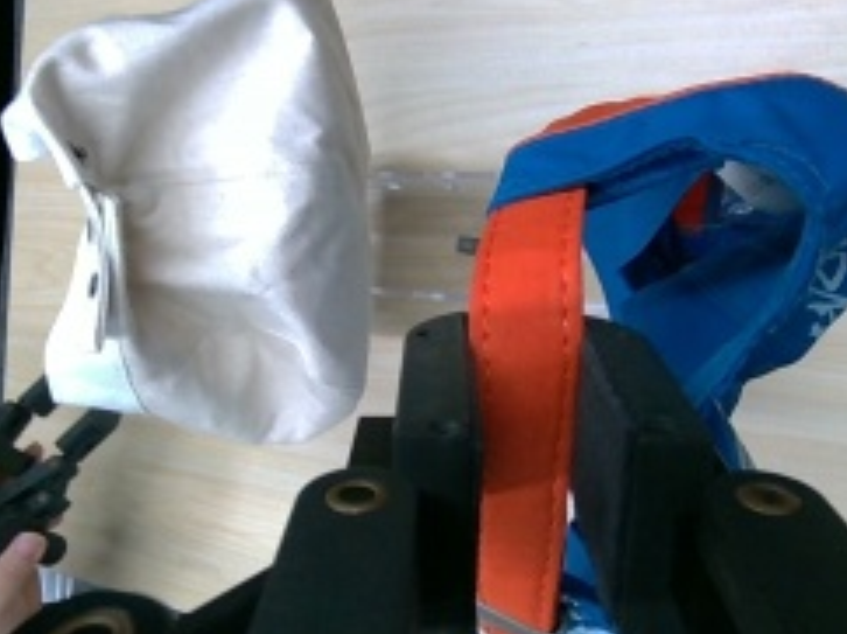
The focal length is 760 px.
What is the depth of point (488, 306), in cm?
10.5
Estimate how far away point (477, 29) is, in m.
0.460
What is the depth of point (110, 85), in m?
0.252
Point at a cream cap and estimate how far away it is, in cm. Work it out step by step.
Pixel: (201, 239)
Opposite edges: (163, 15), (240, 436)
Span in the image = sqrt((240 - 163)^2 + (436 - 15)^2) = 428 px
Physical span ≈ 16.8 cm
Depth = focal length * physical span / span in the image = 760 * 16.8 / 428 = 29.8 cm
